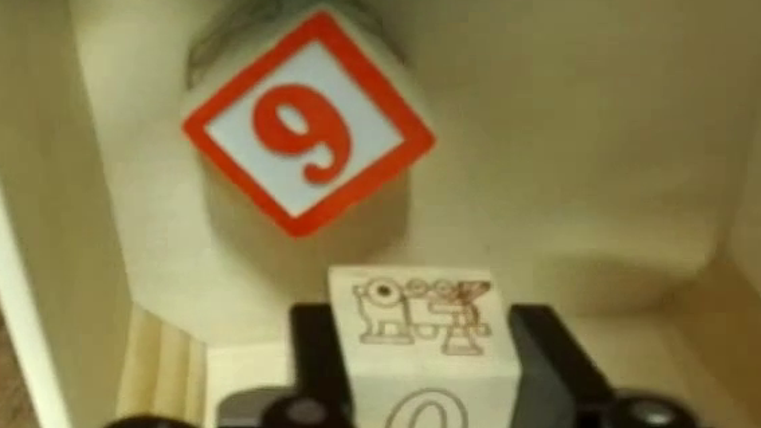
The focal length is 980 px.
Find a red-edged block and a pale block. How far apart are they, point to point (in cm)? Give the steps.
Red-edged block: pixel (313, 133), depth ≈ 15.7 cm
Pale block: pixel (420, 317), depth ≈ 16.4 cm
Offset in the image plane ≈ 3.5 cm
Depth offset = 16.4 - 15.7 = 0.7 cm
Straight-line distance = sqrt(offset in the image plane^2 + depth offset^2) = sqrt(3.5^2 + 0.7^2) = 3.6 cm
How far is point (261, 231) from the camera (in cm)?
20.4
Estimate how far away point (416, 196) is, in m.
0.199
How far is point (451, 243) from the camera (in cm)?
20.6
